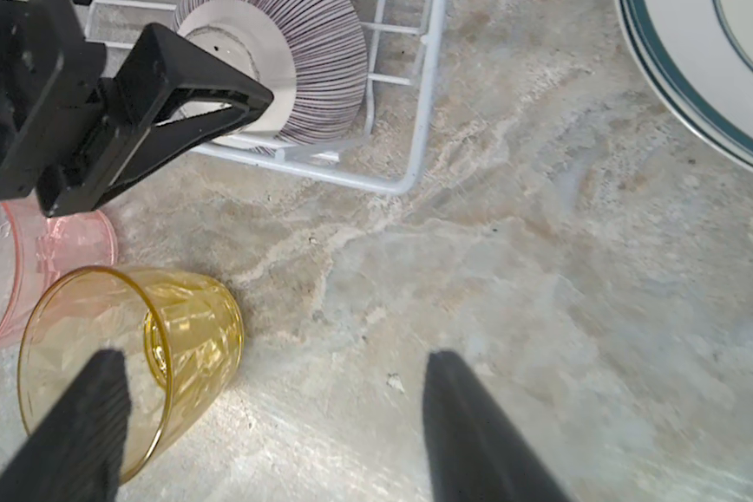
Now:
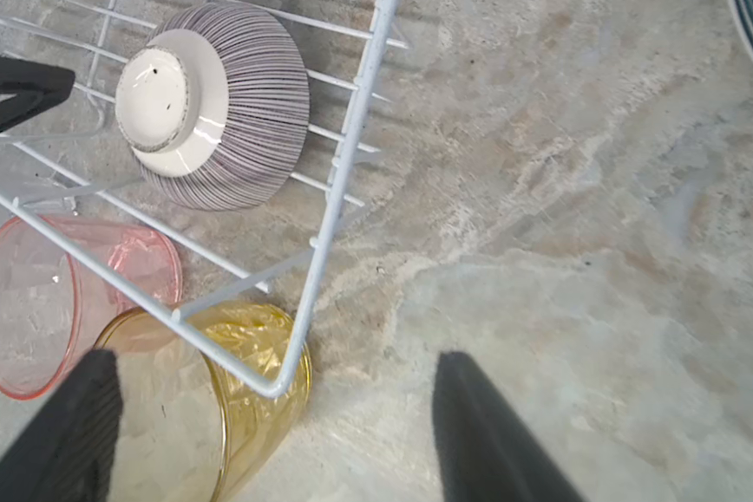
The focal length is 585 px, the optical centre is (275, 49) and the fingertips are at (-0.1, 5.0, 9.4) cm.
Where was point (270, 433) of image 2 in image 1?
[204, 393]
